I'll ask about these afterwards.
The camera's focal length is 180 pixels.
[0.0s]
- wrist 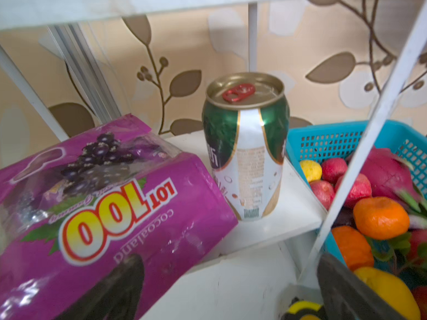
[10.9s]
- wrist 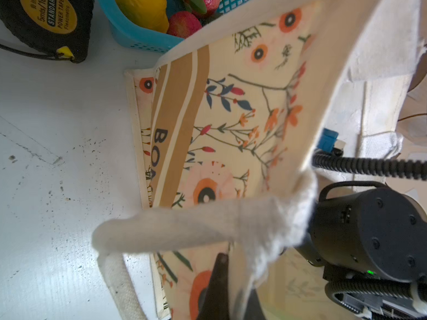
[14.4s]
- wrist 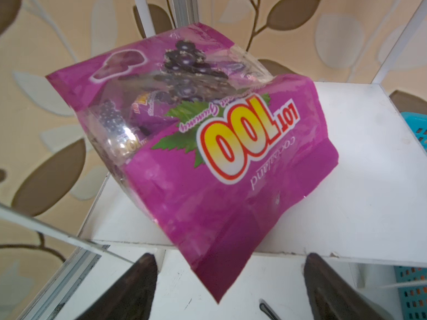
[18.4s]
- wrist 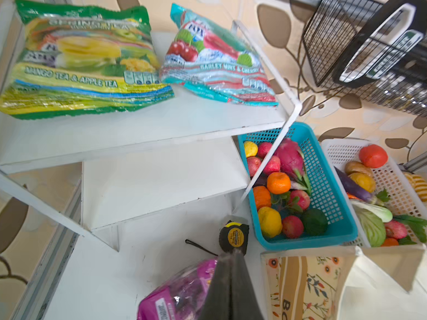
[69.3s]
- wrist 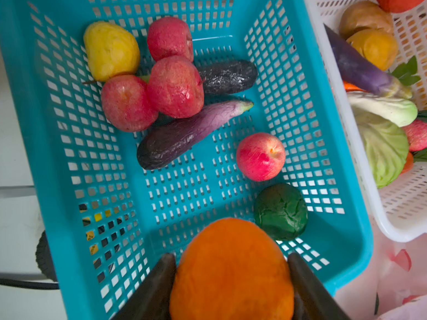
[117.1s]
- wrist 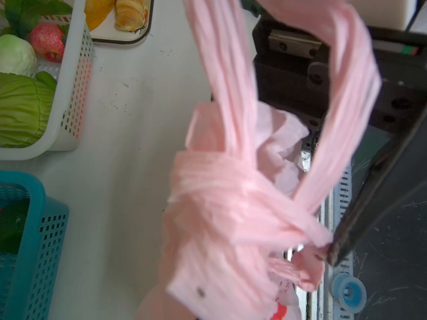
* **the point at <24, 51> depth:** 31.9 cm.
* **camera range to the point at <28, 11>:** 30.6 cm.
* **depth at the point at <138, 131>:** 35.3 cm.
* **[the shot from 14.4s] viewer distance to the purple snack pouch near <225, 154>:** 9.0 cm.
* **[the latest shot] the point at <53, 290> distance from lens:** 30.0 cm.
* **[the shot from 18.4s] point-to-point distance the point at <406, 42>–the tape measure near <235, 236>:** 44.8 cm.
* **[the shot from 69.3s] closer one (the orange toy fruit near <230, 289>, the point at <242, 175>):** The orange toy fruit near <230, 289>.
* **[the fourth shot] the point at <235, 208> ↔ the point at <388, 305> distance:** 31.5 cm.
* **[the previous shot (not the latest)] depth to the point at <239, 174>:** 26.1 cm.
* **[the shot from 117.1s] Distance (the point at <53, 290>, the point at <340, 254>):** 39.4 cm.
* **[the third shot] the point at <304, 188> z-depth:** 12.7 cm.
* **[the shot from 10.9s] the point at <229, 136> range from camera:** 12.3 cm.
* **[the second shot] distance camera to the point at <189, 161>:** 15.3 cm.
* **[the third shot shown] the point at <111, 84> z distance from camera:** 11.4 cm.
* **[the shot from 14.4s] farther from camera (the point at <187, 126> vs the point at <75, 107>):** The point at <75, 107>.
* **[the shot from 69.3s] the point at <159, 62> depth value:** 18.8 cm.
